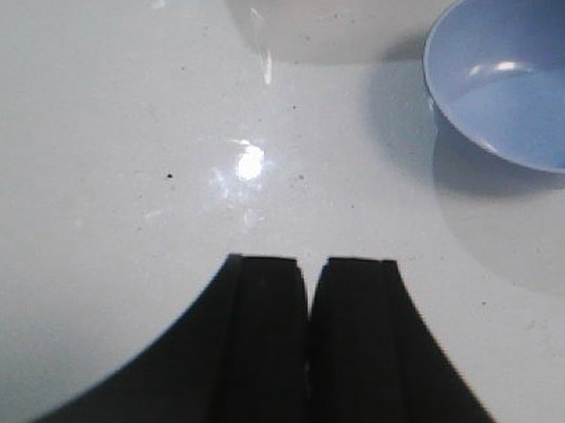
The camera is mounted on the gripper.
Prompt: Please verify whether the lens is less than 200 millimeters from the point at 505,363. Reply YES or NO.
Response: NO

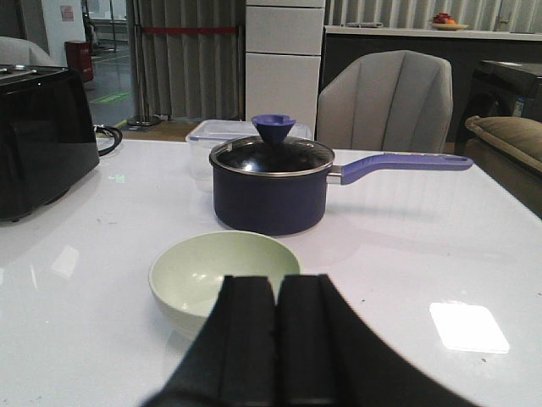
Prompt: Please verify whether the lens is less than 1000 millimeters from the point at 461,33. Reply YES or NO.
Response: NO

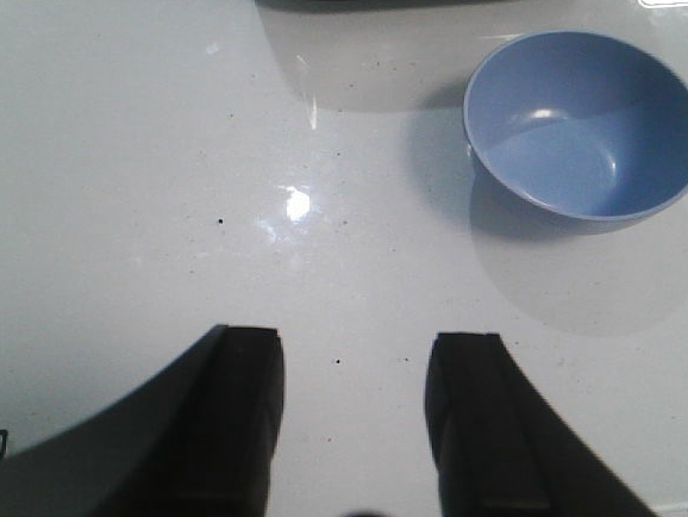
Prompt: Please verify whether the lens is less than 150 millimeters from the point at 686,200. Reply YES or NO.
Response: NO

